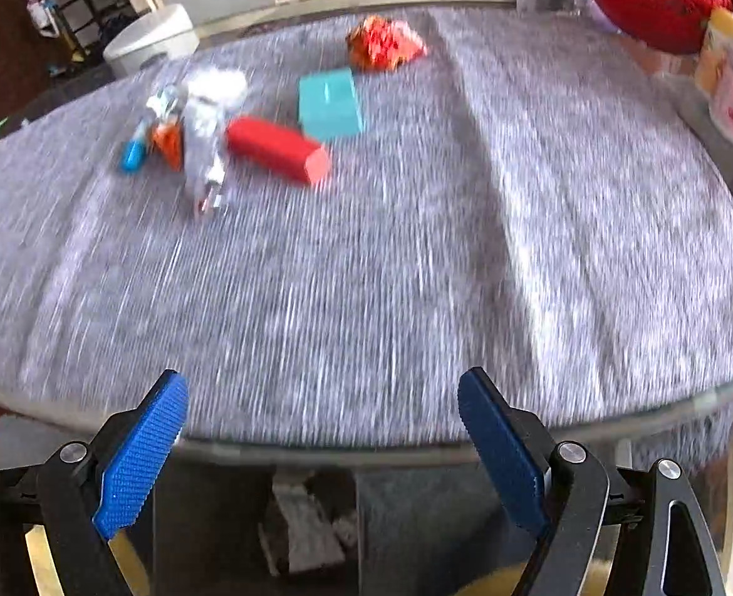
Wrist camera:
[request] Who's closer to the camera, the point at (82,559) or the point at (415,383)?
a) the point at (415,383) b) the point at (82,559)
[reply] b
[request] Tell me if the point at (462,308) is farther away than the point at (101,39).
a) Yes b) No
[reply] b
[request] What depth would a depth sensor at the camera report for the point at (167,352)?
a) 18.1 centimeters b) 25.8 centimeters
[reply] a
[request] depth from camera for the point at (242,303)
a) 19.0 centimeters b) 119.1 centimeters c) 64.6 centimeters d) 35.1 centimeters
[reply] a
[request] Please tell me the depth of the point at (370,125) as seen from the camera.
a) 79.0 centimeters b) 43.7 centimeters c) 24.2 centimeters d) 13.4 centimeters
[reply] c
